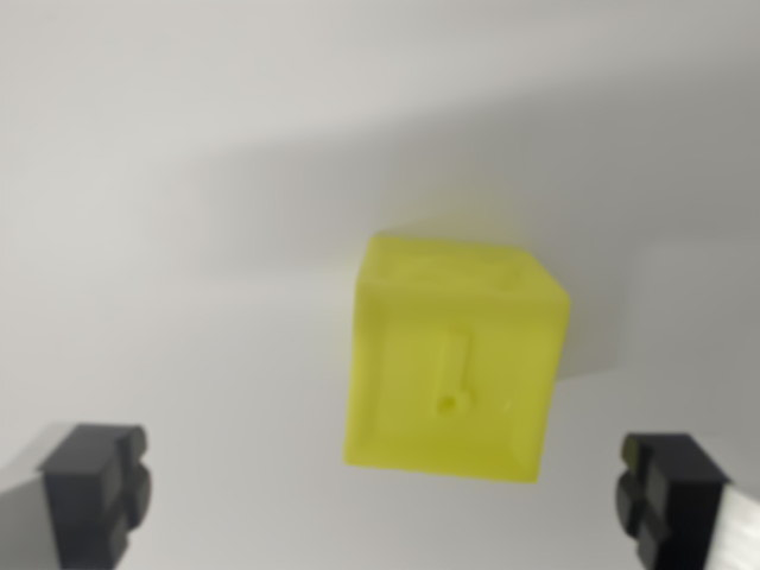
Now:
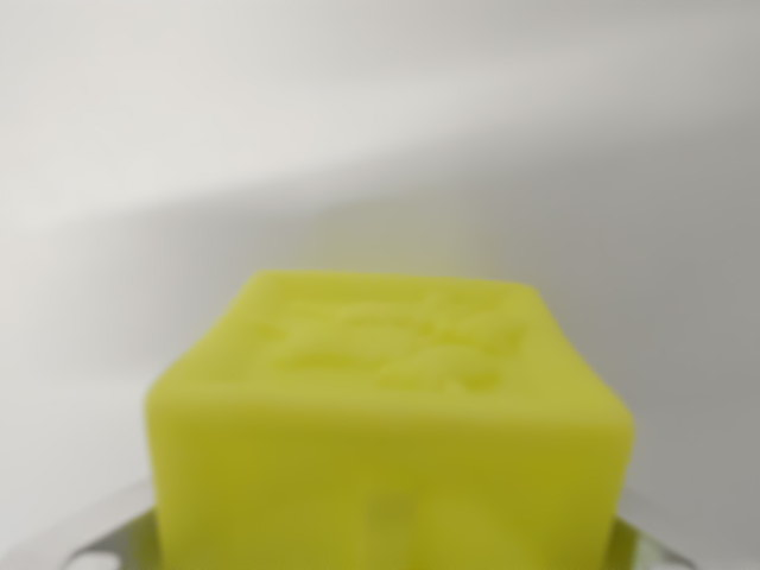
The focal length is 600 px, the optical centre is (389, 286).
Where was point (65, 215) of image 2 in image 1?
[222, 211]
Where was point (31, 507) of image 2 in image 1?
[174, 420]
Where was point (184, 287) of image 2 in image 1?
[299, 264]
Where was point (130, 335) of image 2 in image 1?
[258, 297]
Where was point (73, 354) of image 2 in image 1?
[216, 309]
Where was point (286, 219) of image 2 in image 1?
[374, 219]
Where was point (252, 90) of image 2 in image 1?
[357, 131]
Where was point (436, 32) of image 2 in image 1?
[485, 97]
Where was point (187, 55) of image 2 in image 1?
[315, 106]
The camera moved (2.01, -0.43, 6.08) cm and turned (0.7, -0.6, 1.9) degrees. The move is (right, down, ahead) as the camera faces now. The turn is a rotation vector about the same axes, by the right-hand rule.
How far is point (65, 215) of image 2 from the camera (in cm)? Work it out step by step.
Same point in image 1: (222, 211)
Lens distortion: small
Corrected for the turn = (222, 211) rotated by (-0.7, 0.6, -1.9) degrees = (227, 224)
Shift in x = 227 - 65 = 162 px
Pixels from centre = 227 - 389 = -162 px
Depth = (focal length * move right - pixels from centre * move ahead) / shift = (600 * 2.01 - (-162) * 6.08) / 162 = (1206 - (-984.96)) / 162 = 2190.96 / 162 = 13.5 cm
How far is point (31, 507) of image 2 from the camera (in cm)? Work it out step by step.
Same point in image 1: (174, 420)
Lens distortion: small
Corrected for the turn = (174, 420) rotated by (-0.7, 0.6, -1.9) degrees = (185, 434)
Shift in x = 185 - 31 = 154 px
Pixels from centre = 185 - 389 = -204 px
Depth = (focal length * move right - pixels from centre * move ahead) / shift = (600 * 2.01 - (-204) * 6.08) / 154 = (1206 - (-1240.32)) / 154 = 2446.32 / 154 = 15.9 cm
